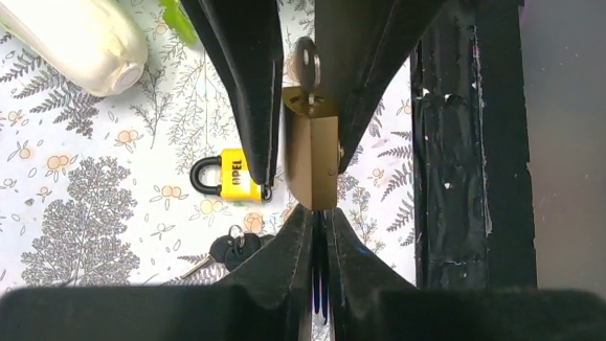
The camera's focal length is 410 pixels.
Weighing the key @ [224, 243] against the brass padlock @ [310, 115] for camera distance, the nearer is the brass padlock.
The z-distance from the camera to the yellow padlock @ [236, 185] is 0.344 metres.
